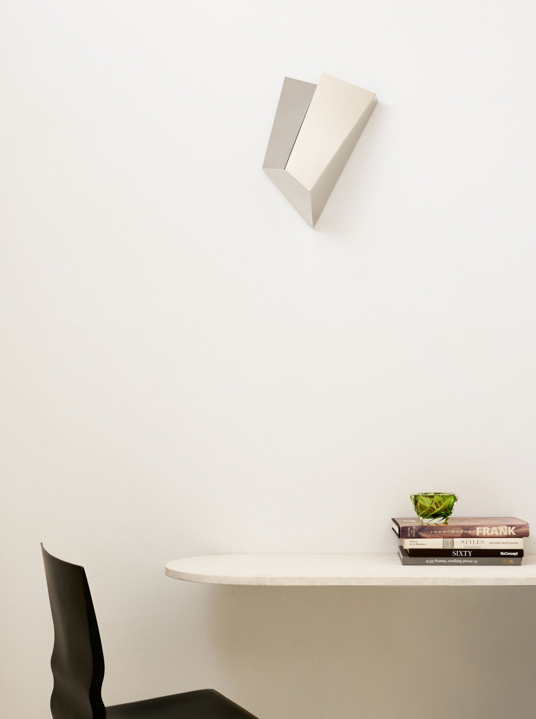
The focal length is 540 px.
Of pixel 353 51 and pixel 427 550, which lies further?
pixel 353 51

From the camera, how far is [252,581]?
3.67 feet

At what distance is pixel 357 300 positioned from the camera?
1.51 meters

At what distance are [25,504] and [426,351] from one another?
1.21 m

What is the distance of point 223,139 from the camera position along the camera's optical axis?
1.53m

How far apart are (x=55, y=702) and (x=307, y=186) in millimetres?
1347

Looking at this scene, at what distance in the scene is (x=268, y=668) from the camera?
4.83 feet

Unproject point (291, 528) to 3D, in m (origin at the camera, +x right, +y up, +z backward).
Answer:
(0.06, -0.46, -1.47)

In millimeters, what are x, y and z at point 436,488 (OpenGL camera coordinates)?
(460, -353, -1463)

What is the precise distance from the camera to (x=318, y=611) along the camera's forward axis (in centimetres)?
148

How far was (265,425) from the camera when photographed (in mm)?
1498

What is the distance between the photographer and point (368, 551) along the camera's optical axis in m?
1.46

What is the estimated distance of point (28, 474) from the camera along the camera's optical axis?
5.00 ft

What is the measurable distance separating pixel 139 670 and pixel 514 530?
1060 mm

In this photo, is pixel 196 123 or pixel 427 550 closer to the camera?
pixel 427 550

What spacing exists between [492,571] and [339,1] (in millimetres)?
1540

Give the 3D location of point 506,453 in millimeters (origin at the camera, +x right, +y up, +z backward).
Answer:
(649, -257, -1463)

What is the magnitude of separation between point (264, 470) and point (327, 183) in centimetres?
81

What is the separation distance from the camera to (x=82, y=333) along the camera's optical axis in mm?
1538

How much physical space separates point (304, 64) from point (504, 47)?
556mm

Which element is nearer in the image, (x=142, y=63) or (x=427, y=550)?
(x=427, y=550)
